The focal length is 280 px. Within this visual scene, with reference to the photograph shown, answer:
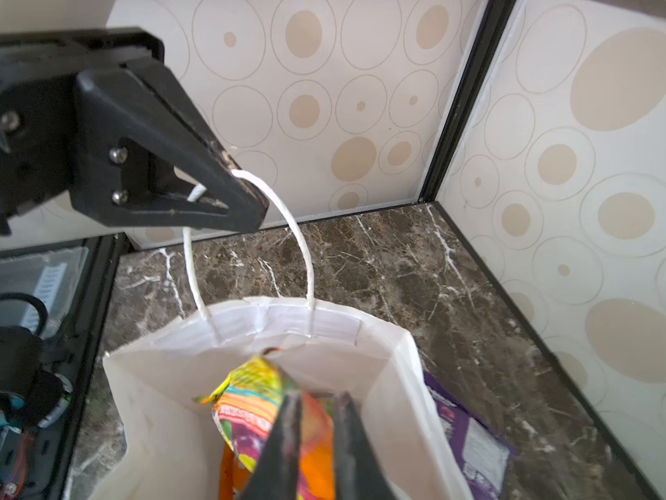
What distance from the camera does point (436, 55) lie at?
51.9 centimetres

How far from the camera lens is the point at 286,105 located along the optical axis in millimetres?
497

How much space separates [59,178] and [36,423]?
0.403 meters

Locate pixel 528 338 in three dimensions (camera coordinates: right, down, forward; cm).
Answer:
(33.1, 14.2, 50.0)

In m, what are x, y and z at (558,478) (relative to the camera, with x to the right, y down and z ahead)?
(0.290, 0.276, 0.383)

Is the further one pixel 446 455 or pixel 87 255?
pixel 87 255

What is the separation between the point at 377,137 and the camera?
23.84 inches

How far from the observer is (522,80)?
0.482 meters

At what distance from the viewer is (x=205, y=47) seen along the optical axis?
40.2cm

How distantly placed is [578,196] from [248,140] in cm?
54.4

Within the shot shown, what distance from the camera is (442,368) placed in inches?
17.97

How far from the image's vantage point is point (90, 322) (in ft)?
1.474

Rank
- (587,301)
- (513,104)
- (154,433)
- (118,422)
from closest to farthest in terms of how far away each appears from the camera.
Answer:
(154,433) → (118,422) → (587,301) → (513,104)

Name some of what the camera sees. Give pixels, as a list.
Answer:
- white cord handle [300, 242]

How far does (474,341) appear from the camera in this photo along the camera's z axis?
0.490m

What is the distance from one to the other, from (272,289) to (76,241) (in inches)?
16.99

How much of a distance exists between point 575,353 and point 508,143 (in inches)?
13.78

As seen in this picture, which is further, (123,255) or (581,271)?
(123,255)
